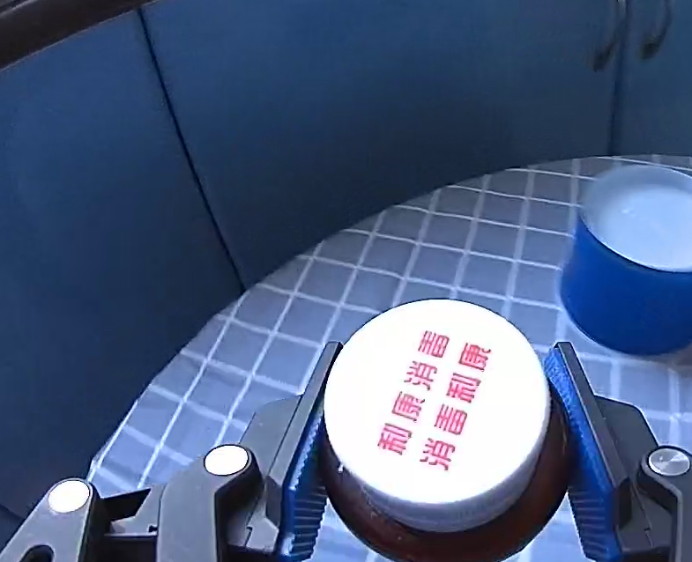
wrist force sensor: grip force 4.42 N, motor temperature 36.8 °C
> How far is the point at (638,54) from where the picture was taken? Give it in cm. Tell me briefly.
41.9 centimetres.
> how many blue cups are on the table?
there's one blue cup on the table.
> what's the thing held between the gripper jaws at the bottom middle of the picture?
a brown bottle with a white cap
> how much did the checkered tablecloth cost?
i can't tell its price from the photo.
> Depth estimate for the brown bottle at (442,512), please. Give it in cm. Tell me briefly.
Roughly 6.4 centimetres.
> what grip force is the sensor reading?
the grip force reads 4.42 N.
